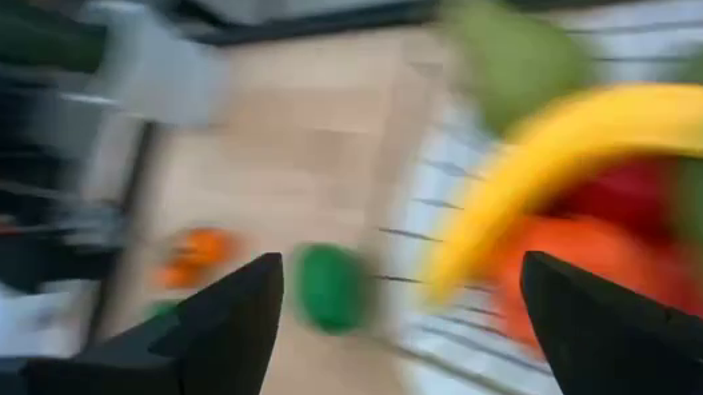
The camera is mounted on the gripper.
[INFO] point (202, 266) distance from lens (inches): 21.7
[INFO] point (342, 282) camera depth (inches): 13.9
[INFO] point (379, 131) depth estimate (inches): 16.7
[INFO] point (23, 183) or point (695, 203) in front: point (695, 203)
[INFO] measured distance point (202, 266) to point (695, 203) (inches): 20.0
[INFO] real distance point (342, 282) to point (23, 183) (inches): 142.7
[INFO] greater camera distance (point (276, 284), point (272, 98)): point (272, 98)
